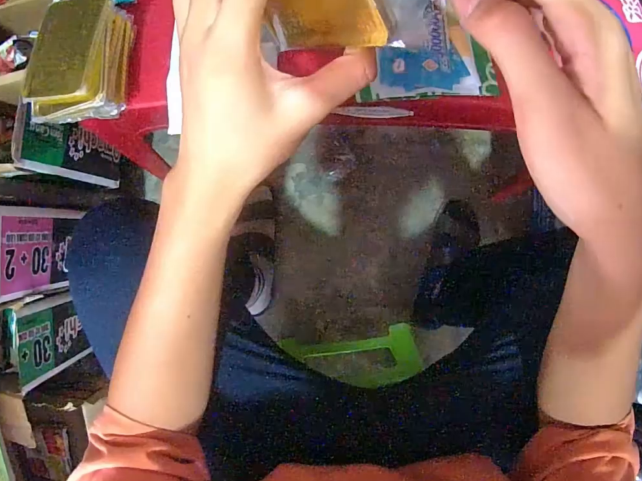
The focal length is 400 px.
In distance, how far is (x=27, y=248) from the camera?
38.1cm

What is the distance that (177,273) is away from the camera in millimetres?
228

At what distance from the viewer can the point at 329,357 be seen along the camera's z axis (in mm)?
632

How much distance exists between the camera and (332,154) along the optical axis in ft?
2.59

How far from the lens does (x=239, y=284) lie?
0.67 meters
